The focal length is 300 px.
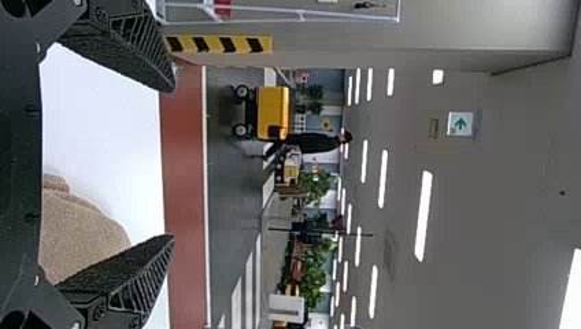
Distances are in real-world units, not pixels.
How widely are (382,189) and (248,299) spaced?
3.531 meters

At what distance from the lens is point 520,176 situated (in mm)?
2252

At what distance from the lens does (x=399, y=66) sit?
248.6 centimetres

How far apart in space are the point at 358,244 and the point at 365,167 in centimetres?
233.2

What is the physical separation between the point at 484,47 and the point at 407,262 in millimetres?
3772

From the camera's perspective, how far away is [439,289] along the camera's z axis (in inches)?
140.36

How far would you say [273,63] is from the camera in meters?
2.523

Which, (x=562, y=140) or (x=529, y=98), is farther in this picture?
(x=529, y=98)

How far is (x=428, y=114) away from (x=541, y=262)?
252.4 cm

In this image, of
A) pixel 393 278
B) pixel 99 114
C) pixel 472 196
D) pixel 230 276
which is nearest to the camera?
pixel 99 114

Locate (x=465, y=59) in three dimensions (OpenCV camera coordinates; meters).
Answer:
(1.266, -0.752, 2.134)

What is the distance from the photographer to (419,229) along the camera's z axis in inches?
163.85

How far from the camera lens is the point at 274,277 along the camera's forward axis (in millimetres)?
8836

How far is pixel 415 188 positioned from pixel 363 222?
4.234 meters

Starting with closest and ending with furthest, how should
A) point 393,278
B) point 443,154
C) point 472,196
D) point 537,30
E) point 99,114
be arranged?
point 99,114, point 537,30, point 472,196, point 443,154, point 393,278

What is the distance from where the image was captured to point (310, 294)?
1003.6 centimetres

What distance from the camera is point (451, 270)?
327.2 cm

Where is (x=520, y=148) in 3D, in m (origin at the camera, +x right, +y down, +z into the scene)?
(1.767, -0.112, 2.262)

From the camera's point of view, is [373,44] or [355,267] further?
[355,267]

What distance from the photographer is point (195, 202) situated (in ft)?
9.510

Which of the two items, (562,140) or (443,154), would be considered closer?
(562,140)

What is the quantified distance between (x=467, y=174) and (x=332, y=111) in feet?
32.508

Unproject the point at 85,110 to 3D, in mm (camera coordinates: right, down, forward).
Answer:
(-280, -72, 401)
